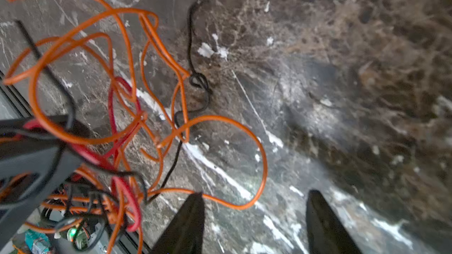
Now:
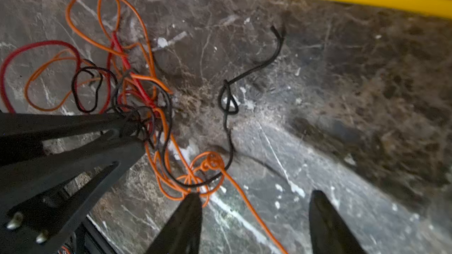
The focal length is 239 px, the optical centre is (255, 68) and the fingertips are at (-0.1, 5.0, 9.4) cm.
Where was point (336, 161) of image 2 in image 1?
[312, 104]
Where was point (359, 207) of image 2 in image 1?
[338, 153]
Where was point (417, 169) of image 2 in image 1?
[399, 104]
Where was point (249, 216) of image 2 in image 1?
[232, 171]
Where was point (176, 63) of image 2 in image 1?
[151, 18]
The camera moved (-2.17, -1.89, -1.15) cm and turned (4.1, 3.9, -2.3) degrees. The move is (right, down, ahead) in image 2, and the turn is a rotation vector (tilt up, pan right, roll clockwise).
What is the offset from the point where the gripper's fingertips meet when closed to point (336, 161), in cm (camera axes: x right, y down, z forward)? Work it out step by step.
Same point in image 1: (312, 104)
Lens distortion: small
Corrected for the turn = (312, 104) rotated by (-4.1, -3.9, 2.3) degrees = (294, 123)
Parallax in x = 294 - 336 = -42 px
Pixels from centre = 294 - 255 = 39 px
Depth = (focal length * move right - pixels from centre * move ahead) / parallax = (239 * (-2.17) - 39 * (-1.15)) / (-42) = (-518.63 - (-44.85)) / (-42) = -473.78 / (-42) = 11.3 cm
Right of the camera ≈ 3.8 cm
Down from the camera ≈ 4.1 cm
From the fingertips = (right, down, depth) - fingertips = (3.8, 4.1, 11.3) - (-0.1, 5.0, 9.4) = (3.9, -0.9, 1.9) cm
Between the fingers? no
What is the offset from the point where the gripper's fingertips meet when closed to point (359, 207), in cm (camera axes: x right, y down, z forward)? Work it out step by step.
Same point in image 1: (338, 153)
Lens distortion: small
Corrected for the turn = (338, 153) rotated by (-4.1, -3.9, 2.3) degrees = (318, 174)
Parallax in x = 318 - 359 = -41 px
Pixels from centre = 318 - 255 = 63 px
Depth = (focal length * move right - pixels from centre * move ahead) / parallax = (239 * (-2.17) - 63 * (-1.15)) / (-41) = (-518.63 - (-72.45)) / (-41) = -446.18 / (-41) = 10.9 cm
Right of the camera ≈ 4.7 cm
Down from the camera ≈ 5.9 cm
From the fingertips = (right, down, depth) - fingertips = (4.7, 5.9, 10.9) - (-0.1, 5.0, 9.4) = (4.8, 0.9, 1.5) cm
Between the fingers? maybe
